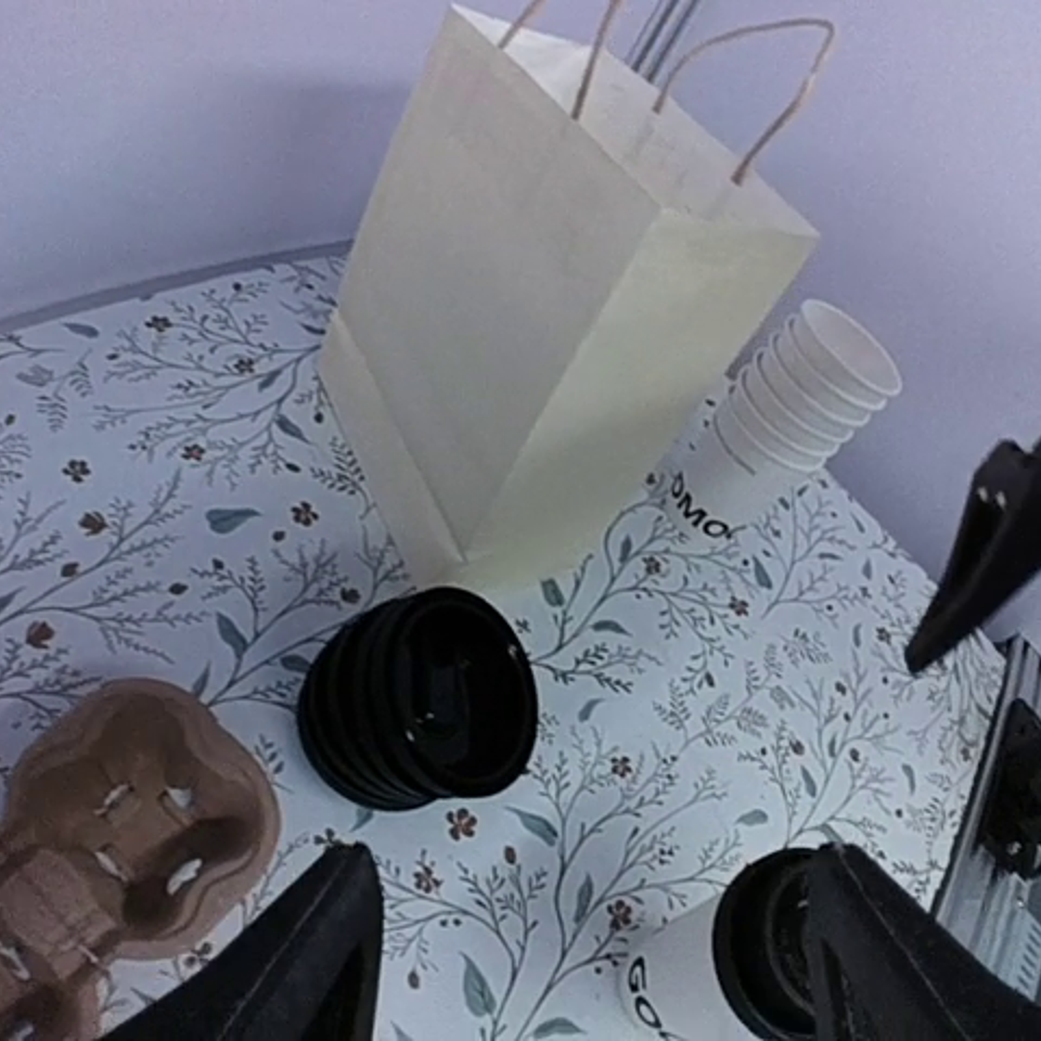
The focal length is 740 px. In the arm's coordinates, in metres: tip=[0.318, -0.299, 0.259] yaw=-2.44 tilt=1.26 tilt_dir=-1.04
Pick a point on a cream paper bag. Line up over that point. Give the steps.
Cream paper bag: at (567, 261)
Going straight down, the gripper lands at: (324, 1001)
Gap right in the picture ≈ 0.004 m
Gap up in the picture ≈ 0.237 m
Picture right, in the arm's axes = (cos(yaw), sin(yaw)) = (cos(-2.44), sin(-2.44)) = (-0.764, -0.645)
Picture up, in the arm's axes = (-sin(yaw), cos(yaw)) = (0.645, -0.764)
Move = gap right · picture right + gap up · picture up = 0.004 · (-0.764, -0.645) + 0.237 · (0.645, -0.764) = (0.150, -0.184) m
New position = tip + move = (0.318, -0.299) + (0.150, -0.184) = (0.468, -0.483) m
Distance to move = √(0.150² + (-0.184)²) = 0.237 m
Lined up to begin with (within 0.02 m)? 0.237 ≥ 0.02, so no
